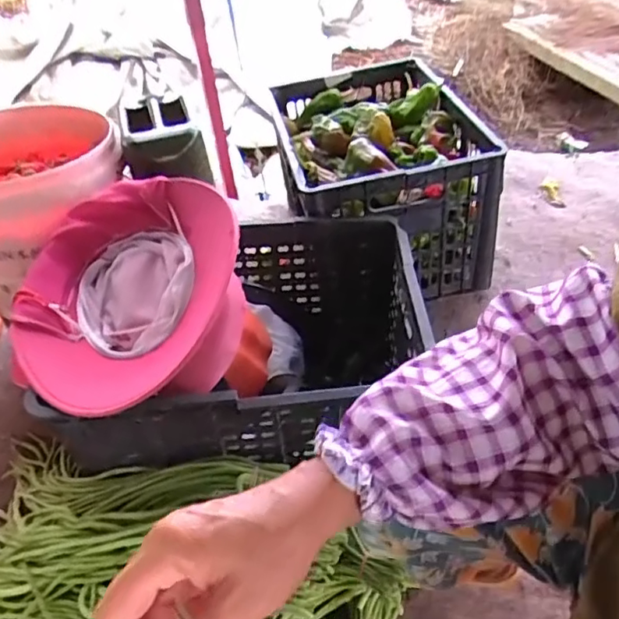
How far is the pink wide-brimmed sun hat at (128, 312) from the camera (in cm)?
70.0
